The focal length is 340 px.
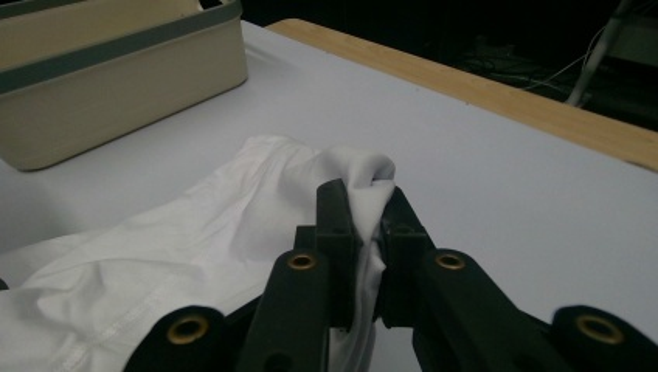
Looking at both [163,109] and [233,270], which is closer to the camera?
[233,270]

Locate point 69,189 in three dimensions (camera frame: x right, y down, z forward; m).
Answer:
(-0.217, 0.003, 0.280)

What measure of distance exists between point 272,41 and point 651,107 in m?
1.718

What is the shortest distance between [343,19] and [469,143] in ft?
4.486

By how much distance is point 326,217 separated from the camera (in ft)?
0.279

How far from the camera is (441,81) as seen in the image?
0.413m

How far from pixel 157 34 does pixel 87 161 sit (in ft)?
0.432

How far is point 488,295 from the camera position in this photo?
0.059 metres

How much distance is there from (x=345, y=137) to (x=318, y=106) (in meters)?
0.061

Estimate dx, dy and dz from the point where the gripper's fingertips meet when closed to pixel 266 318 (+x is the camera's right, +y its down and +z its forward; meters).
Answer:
(-0.019, 0.015, -0.057)

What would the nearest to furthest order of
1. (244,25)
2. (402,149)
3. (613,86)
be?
1. (402,149)
2. (244,25)
3. (613,86)

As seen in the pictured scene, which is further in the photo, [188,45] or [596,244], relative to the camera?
[188,45]

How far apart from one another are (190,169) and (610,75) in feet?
6.715

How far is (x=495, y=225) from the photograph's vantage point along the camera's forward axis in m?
0.232

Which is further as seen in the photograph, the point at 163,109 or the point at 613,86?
the point at 613,86

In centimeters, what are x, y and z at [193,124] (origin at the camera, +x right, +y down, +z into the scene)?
(-13.6, -6.2, 33.9)

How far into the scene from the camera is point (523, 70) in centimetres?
171.7

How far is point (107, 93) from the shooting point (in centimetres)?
29.8

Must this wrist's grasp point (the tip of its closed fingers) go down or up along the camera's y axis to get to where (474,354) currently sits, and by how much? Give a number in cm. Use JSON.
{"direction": "down", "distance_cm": 1.8}

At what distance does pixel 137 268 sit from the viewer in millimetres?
195

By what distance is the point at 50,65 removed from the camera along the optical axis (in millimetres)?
258

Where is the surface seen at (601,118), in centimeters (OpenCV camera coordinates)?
(28.0, -6.9, 34.4)

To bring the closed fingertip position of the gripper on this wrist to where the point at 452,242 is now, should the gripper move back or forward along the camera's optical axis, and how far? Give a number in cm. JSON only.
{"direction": "forward", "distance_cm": 11.1}

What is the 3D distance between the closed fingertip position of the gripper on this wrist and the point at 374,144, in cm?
19.7

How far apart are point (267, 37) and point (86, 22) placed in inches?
8.76

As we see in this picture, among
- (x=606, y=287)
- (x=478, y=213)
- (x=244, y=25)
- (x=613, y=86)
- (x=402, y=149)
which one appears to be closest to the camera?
(x=606, y=287)

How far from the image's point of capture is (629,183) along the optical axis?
0.253 m
